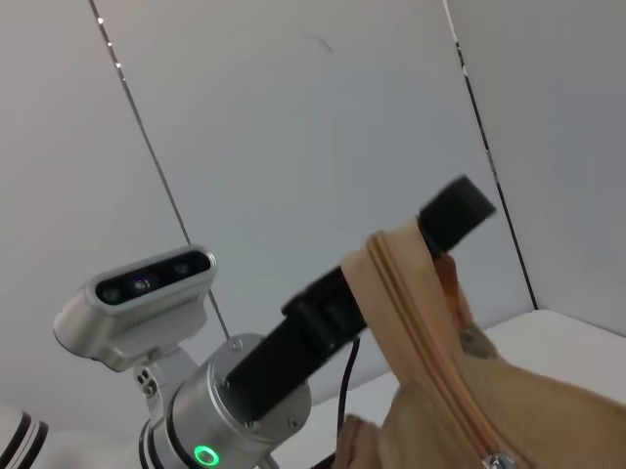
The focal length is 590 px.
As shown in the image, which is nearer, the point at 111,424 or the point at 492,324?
the point at 111,424

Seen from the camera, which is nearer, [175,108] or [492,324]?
[175,108]

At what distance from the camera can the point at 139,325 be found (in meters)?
0.26

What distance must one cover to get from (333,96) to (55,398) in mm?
493

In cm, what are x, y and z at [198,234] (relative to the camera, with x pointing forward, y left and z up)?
(72.1, 14.8, 0.2)

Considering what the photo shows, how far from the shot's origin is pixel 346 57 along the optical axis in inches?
28.99

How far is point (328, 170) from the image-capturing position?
749mm

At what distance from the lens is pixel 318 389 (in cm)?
77.8

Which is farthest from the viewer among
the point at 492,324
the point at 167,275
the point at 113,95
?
the point at 492,324

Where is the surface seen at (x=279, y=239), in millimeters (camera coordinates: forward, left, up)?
(745, 51, -5)

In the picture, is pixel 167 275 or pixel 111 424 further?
pixel 111 424

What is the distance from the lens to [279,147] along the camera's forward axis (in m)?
0.73

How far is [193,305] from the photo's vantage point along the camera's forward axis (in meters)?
0.28

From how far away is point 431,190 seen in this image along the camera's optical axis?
2.571ft

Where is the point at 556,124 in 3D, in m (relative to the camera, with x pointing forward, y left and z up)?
(0.667, -0.264, 0.125)

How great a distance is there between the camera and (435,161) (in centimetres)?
78.0

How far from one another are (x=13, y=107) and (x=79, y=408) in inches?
14.02

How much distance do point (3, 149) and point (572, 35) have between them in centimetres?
61.6

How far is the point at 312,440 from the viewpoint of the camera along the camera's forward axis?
2.299ft

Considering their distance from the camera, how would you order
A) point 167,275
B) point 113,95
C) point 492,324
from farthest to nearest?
point 492,324 > point 113,95 > point 167,275

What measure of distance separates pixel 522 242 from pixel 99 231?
0.54 meters

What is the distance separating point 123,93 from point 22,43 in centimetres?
11.5

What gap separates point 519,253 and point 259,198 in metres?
0.37
